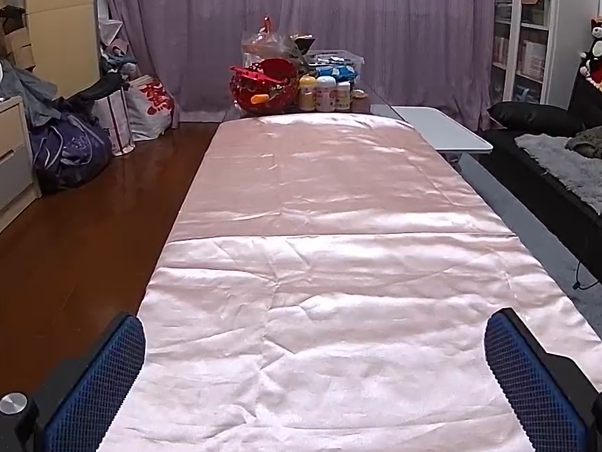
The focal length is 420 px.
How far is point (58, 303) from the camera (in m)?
1.022
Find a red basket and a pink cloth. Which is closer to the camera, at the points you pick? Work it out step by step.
Red basket: at (242, 88), depth ~ 122.2 cm
Pink cloth: at (314, 395), depth ~ 35.3 cm
Depths: 35.3 < 122.2
Closer: pink cloth
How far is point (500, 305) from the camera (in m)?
0.460
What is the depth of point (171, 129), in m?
2.495
